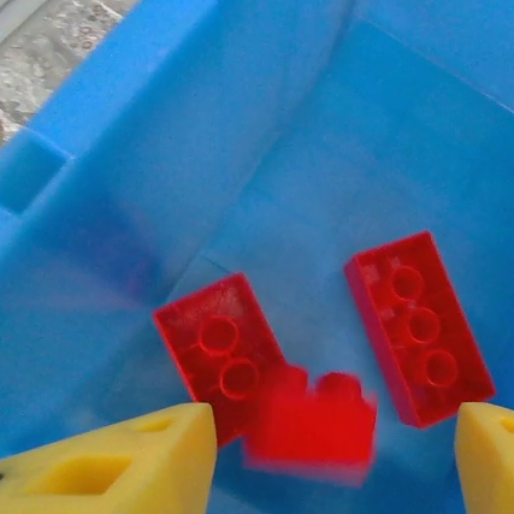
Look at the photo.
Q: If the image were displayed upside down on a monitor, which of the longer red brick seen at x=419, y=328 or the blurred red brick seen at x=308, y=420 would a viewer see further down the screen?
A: the longer red brick
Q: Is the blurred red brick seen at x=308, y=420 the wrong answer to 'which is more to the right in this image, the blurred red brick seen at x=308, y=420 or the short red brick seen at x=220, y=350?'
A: no
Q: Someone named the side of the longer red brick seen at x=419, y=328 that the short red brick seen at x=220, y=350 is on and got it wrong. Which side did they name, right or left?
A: right
